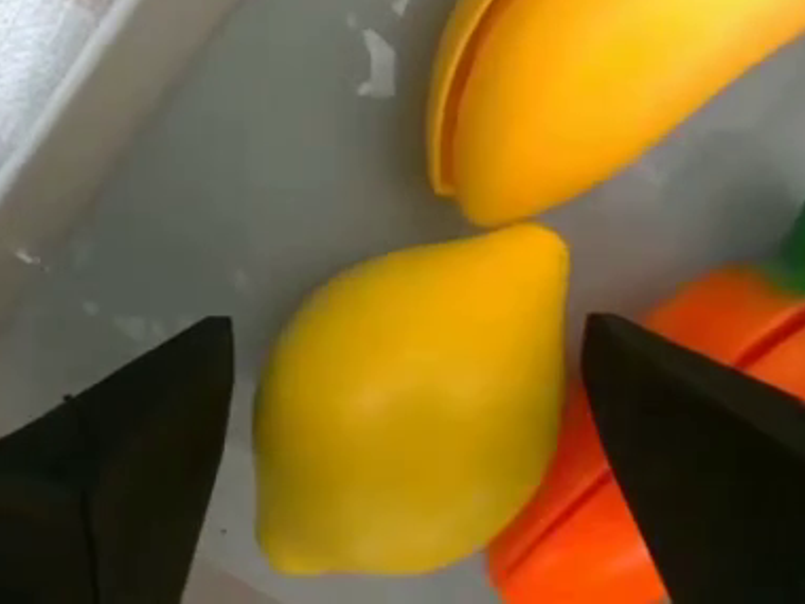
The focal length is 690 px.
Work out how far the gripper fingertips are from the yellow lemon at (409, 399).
20 millimetres.
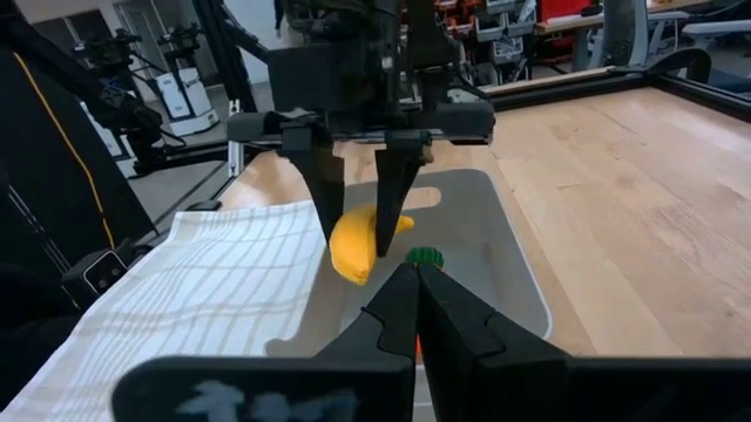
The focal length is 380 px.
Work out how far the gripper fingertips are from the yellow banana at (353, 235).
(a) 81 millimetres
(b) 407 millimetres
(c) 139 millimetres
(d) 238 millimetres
(c) 139 millimetres
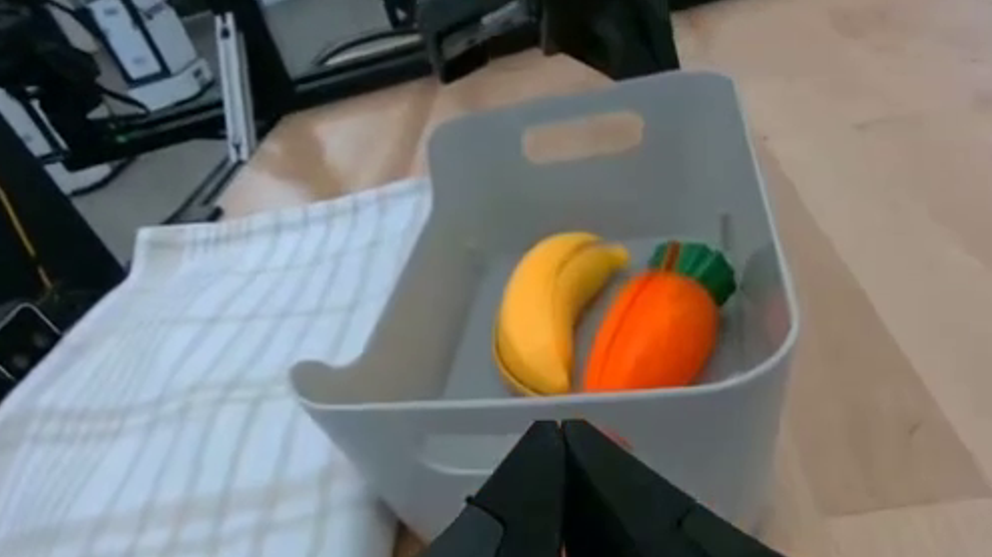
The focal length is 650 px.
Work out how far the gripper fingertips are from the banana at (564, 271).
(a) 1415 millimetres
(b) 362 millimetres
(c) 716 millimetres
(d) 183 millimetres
(d) 183 millimetres
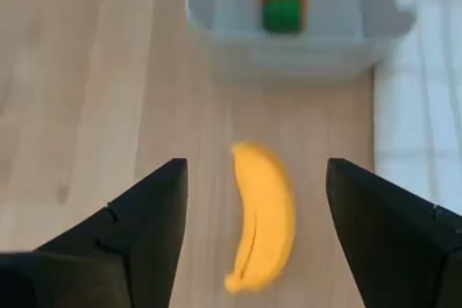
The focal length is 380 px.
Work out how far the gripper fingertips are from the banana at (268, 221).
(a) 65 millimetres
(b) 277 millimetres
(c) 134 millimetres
(c) 134 millimetres
